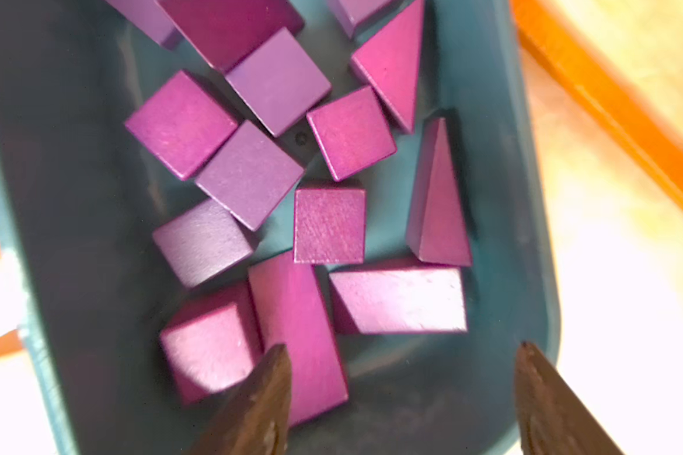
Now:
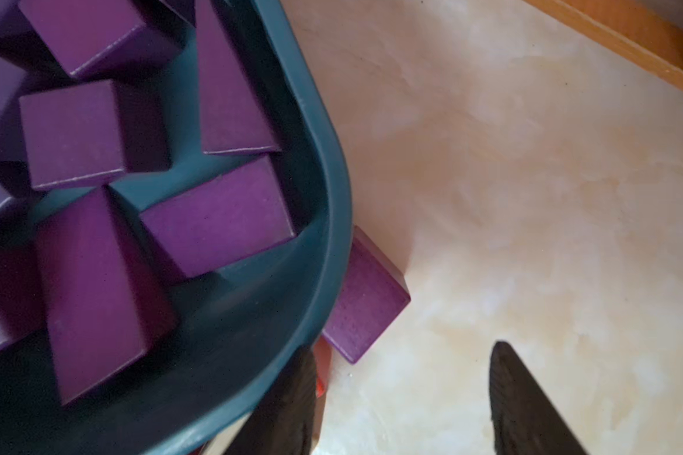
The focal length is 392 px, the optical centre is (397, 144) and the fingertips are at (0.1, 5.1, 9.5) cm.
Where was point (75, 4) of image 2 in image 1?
[350, 125]
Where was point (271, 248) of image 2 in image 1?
[447, 337]
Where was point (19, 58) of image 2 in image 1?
[296, 155]
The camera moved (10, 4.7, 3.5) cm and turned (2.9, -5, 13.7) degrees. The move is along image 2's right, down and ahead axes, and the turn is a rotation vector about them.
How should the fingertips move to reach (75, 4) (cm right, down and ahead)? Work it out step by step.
Match in image 1: (350, 125)
Lens distortion: small
Corrected for the turn = (350, 125) rotated by (-2.9, 5, -13.7) degrees = (383, 152)
Disparity in x = 383 − 75 = 308 px
Pixels from centre = 383 − 397 = -14 px
Depth = (focal length × move right − pixels from centre × move ahead) / disparity = (392 × 10 − (-14) × 3.5) / 308 = (3920 − (-49)) / 308 = 3969 / 308 = 12.9 cm
Right of the camera ≈ -10.6 cm
Down from the camera ≈ -4.3 cm
From the fingertips = (right, down, depth) − fingertips = (-10.6, -4.3, 12.9) − (0.1, 5.1, 9.5) = (-10.7, -9.4, 3.4) cm
Between the fingers? no
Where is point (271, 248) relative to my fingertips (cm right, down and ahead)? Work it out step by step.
Match in image 1: (447, 337)
Lens distortion: small
Corrected for the turn = (447, 337) rotated by (-2.9, 5, -13.7) degrees = (533, 344)
Disparity in x = 533 − 271 = 262 px
Pixels from centre = 533 − 397 = 136 px
Depth = (focal length × move right − pixels from centre × move ahead) / disparity = (392 × 10 − 136 × 3.5) / 262 = (3920 − 476) / 262 = 3444 / 262 = 13.1 cm
Right of the camera ≈ -4.2 cm
Down from the camera ≈ 3.2 cm
From the fingertips = (right, down, depth) − fingertips = (-4.2, 3.2, 13.1) − (0.1, 5.1, 9.5) = (-4.3, -1.9, 3.6) cm
Between the fingers? no
